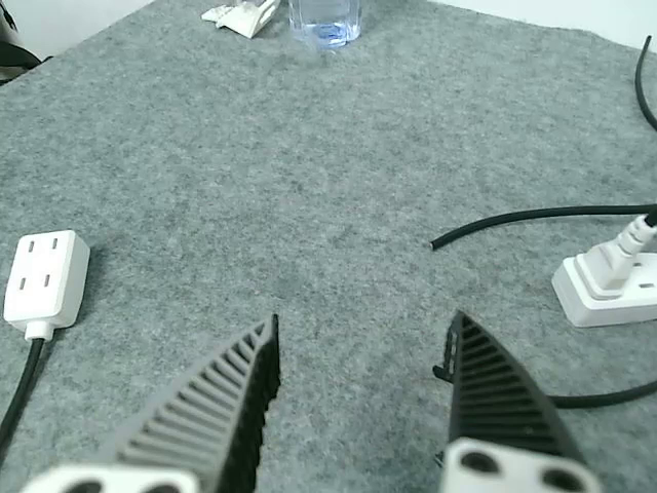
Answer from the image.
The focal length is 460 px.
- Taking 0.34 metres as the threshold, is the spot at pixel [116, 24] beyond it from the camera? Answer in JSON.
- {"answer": true}
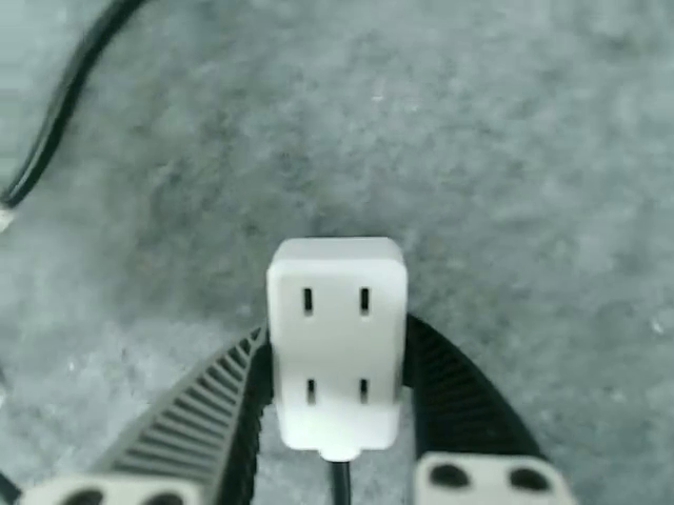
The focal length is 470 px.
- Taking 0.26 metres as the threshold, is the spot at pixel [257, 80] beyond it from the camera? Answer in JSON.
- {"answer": false}
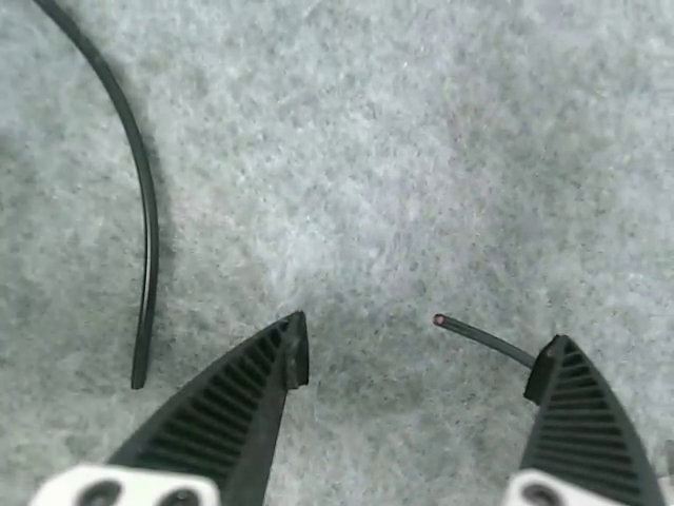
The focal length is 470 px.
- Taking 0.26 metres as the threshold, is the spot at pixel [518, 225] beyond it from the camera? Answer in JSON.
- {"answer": false}
